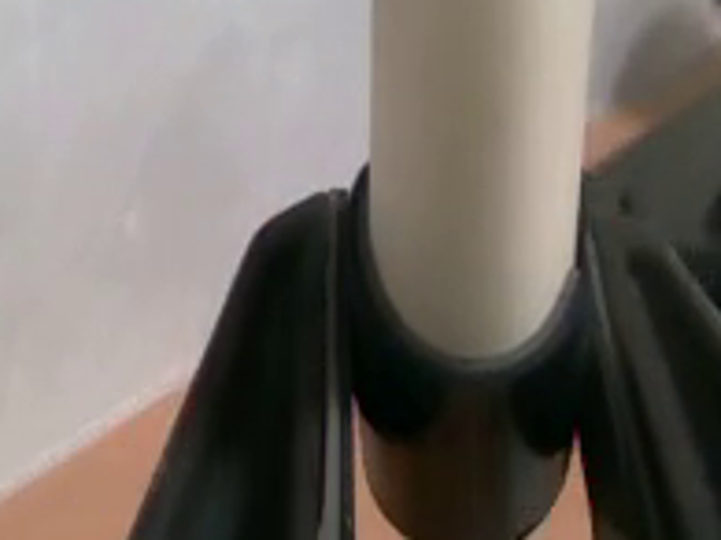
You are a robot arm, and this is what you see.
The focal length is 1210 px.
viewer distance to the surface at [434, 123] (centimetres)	8.8
